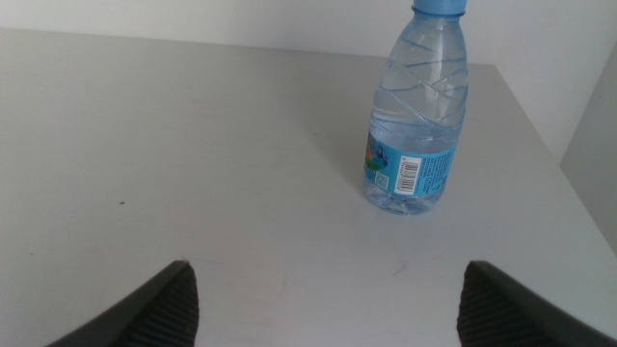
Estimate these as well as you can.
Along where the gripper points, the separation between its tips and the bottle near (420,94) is 18 centimeters.
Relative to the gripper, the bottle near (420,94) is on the right.
